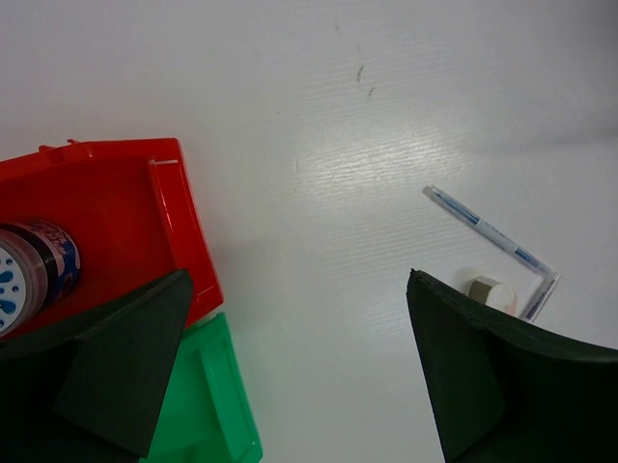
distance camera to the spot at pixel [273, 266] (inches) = 11.9
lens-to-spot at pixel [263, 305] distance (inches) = 12.0
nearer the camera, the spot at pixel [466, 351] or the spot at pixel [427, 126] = spot at pixel [466, 351]
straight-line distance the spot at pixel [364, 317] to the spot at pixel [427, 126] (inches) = 6.6
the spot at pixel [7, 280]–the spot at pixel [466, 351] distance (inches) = 9.0
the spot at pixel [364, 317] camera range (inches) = 12.7
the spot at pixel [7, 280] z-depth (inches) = 7.9
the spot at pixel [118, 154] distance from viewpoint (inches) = 8.3
